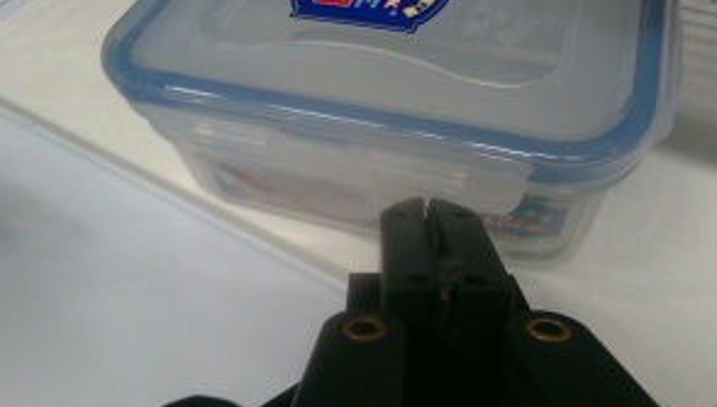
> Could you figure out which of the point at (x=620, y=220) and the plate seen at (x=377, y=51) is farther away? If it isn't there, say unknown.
unknown
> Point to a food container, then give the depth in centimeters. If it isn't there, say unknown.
(x=406, y=64), 11.4 cm
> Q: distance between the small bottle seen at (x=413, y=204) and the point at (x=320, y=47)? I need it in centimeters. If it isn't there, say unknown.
unknown
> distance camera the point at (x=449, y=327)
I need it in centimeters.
7.6 cm
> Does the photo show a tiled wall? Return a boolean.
False
